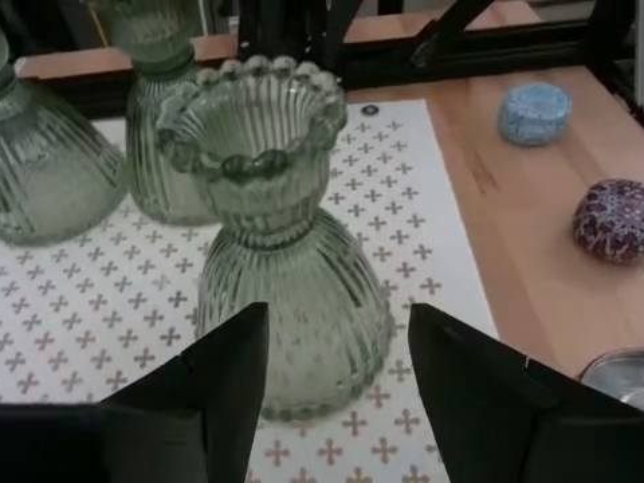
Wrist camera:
The range from the camera to the surface at column 541, row 24 is 56.2 cm.
Comparing the surface at column 440, row 341 and the surface at column 637, row 78, the more distant object is the surface at column 637, row 78.
Of the surface at column 456, row 44 and the surface at column 243, row 392, the one with the larger depth is the surface at column 456, row 44.
